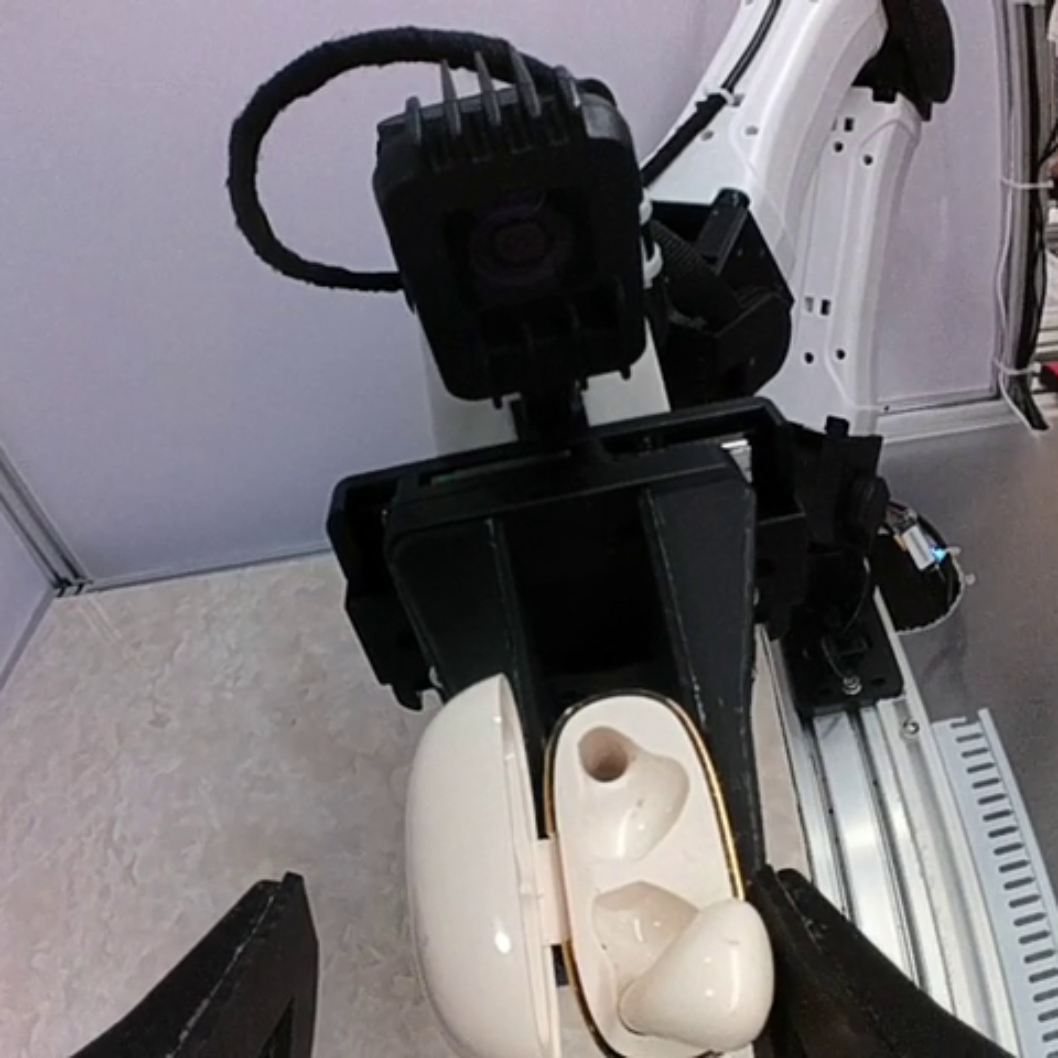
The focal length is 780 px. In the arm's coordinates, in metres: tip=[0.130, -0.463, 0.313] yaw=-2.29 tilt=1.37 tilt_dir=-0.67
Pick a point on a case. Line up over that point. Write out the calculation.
Case: pixel (472, 884)
Going straight down, the gripper lands at: (525, 915)
Gap right in the image: about 0.000 m
Gap up in the image: about -0.005 m (as if seen from straight overhead; perspective puts the point's pixel above the landing spot)
Image right, in the arm's axes = (cos(yaw), sin(yaw)) = (cos(-2.29), sin(-2.29)) = (-0.659, -0.752)
Image up, in the arm's axes = (-sin(yaw), cos(yaw)) = (0.752, -0.659)
Move = gap right * image right + gap up * image up = 0.000 * (-0.659, -0.752) + (-0.005) * (0.752, -0.659) = (-0.004, 0.003) m
Goal = tip + move = (0.130, -0.463) + (-0.004, 0.003) = (0.126, -0.460) m
Distance to move = sqrt((-0.004)^2 + 0.003^2) = 0.005 m
Already lined up (within 0.02 m)? 0.005 < 0.02, so yes
